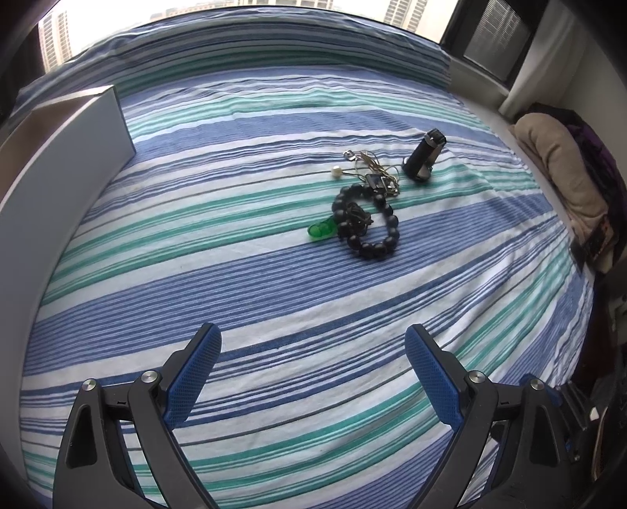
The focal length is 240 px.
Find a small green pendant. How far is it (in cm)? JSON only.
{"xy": [320, 230], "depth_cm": 20.3}
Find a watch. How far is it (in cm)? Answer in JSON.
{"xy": [423, 160], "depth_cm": 23.3}
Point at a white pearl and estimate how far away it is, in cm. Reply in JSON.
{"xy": [336, 171], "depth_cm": 23.8}
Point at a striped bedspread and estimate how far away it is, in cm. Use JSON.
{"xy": [235, 281], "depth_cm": 17.6}
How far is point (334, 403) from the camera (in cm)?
14.7
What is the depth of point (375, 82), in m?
0.41
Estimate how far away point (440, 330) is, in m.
0.18
